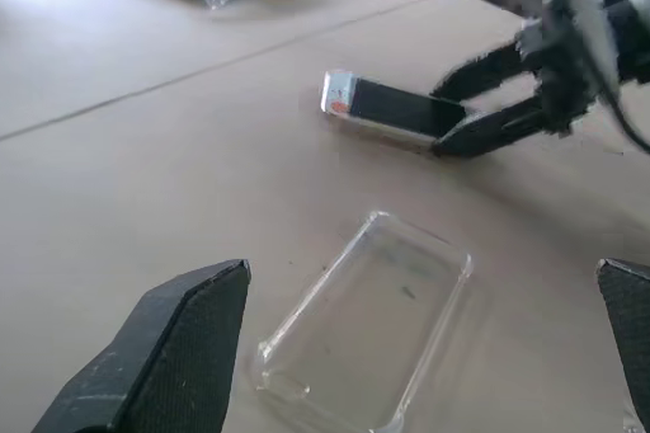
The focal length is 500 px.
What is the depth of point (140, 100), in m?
0.29
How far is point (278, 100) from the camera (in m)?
0.33
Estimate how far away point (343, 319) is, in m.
0.21
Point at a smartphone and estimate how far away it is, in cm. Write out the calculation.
Position in the image: (403, 114)
Opposite edges: (323, 91), (452, 127)
Apparent size = sqrt((452 - 323)^2 + (127 - 91)^2) = 134 px
Physical size ≈ 9.0 cm
Depth = focal length * physical size / apparent size = 500 * 9.0 / 134 = 33.6 cm
